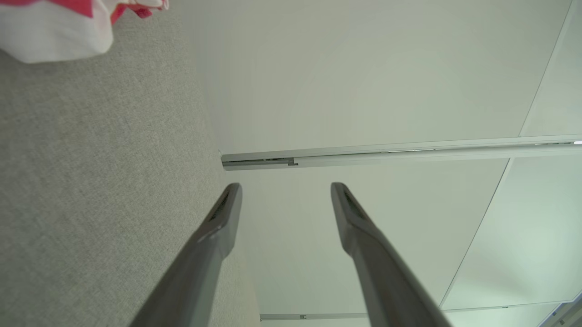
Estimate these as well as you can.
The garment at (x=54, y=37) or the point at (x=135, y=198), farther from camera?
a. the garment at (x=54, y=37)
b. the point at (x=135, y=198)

b.

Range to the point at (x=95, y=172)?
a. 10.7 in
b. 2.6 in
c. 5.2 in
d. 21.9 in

c.

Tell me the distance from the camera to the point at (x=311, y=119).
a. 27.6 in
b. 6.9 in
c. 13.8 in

a.

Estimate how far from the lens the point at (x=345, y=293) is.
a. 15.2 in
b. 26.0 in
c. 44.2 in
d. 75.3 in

c.

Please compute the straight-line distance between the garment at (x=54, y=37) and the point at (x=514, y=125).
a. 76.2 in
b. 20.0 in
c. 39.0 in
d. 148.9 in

c.

